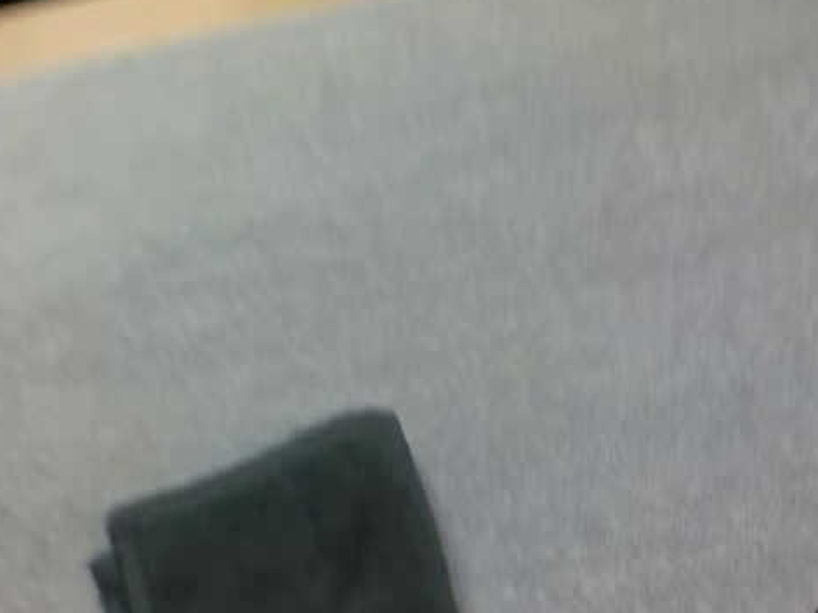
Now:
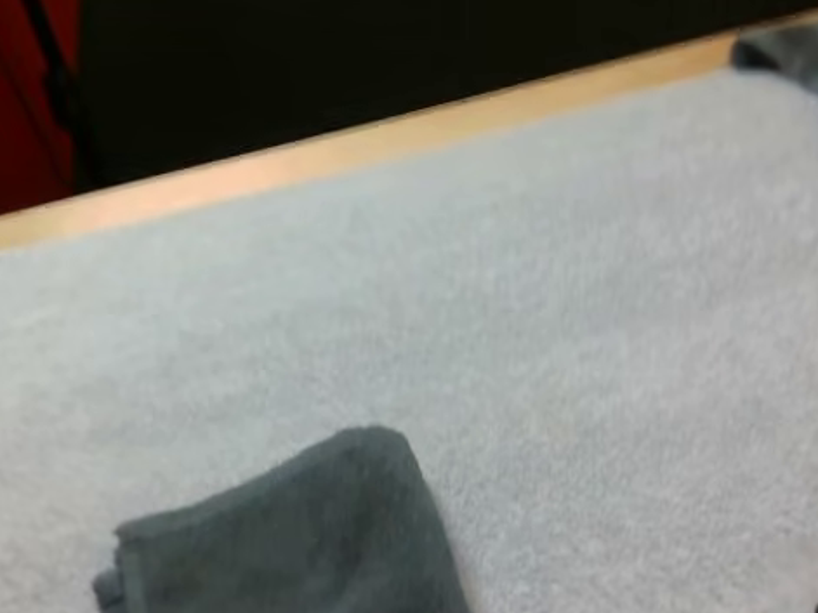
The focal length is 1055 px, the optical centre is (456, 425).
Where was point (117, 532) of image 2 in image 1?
[109, 513]
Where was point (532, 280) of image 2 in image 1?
[523, 202]
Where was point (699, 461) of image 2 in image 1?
[683, 456]
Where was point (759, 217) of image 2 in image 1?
[765, 139]
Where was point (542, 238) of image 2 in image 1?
[535, 143]
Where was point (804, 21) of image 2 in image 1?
out of view
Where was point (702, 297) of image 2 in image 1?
[699, 245]
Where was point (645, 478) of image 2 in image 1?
[630, 473]
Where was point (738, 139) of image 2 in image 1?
[752, 21]
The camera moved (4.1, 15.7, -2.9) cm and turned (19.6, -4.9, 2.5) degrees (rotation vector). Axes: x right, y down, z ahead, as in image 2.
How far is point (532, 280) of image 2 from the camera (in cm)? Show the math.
Same point in image 1: (523, 202)
Lens distortion: small
Without the rotation = (523, 202) rotated by (-19.6, 4.9, -2.5) degrees = (612, 562)
Disparity in y = 562 - 280 = 282 px
Pixels from centre = 562 - 425 = 137 px
Depth = (focal length * move down - pixels from centre * move ahead) / disparity = (1055 * 15.7 - 137 * (-2.9)) / 282 = (16563.5 - (-397.3)) / 282 = 16960.8 / 282 = 60.1 cm
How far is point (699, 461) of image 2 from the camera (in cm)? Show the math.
Same point in image 1: (683, 456)
Lens distortion: small
Without the rotation = (683, 456) rotated by (-19.6, 4.9, -2.5) degrees = (810, 828)
Disparity in y = 828 - 461 = 367 px
Pixels from centre = 828 - 425 = 403 px
Depth = (focal length * move down - pixels from centre * move ahead) / disparity = (1055 * 15.7 - 403 * (-2.9)) / 367 = (16563.5 - (-1168.7)) / 367 = 17732.2 / 367 = 48.3 cm
